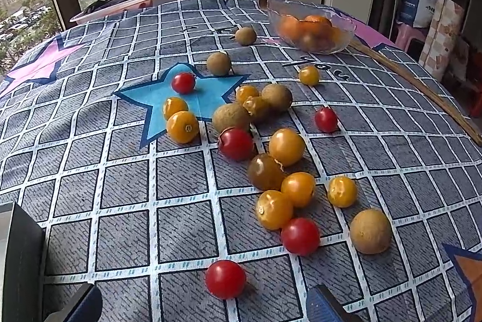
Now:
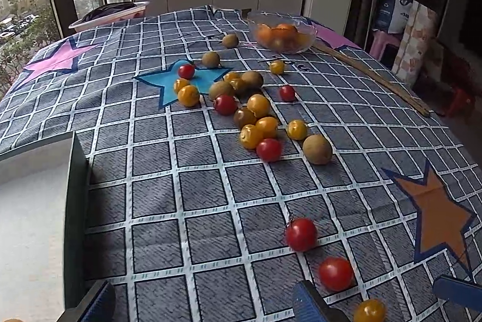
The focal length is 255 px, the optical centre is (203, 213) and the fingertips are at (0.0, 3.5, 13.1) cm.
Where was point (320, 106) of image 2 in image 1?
[369, 139]
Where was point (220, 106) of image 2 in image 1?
[229, 148]
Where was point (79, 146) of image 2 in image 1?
[23, 220]
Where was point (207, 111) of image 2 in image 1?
[209, 152]
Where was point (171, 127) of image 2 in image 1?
[154, 182]
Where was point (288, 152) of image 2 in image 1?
[328, 231]
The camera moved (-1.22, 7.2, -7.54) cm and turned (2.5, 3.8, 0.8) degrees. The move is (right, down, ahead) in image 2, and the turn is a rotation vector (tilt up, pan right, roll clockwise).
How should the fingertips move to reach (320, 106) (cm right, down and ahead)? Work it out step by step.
Match in image 1: (369, 139)
Lens distortion: too large to triangulate
Estimated depth ~ 26.5 cm
Right of the camera ~ 14.1 cm
Down from the camera ~ -12.9 cm
From the fingertips = (right, down, depth) - fingertips = (14.1, -12.9, 26.5) - (0.0, 3.5, 13.1) = (14.1, -16.4, 13.4) cm
Between the fingers? no
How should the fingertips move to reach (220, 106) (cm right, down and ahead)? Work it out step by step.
Match in image 1: (229, 148)
Lens distortion: too large to triangulate
Estimated depth ~ 24.0 cm
Right of the camera ~ 1.7 cm
Down from the camera ~ -10.7 cm
From the fingertips = (right, down, depth) - fingertips = (1.7, -10.7, 24.0) - (0.0, 3.5, 13.1) = (1.7, -14.2, 10.9) cm
Between the fingers? no
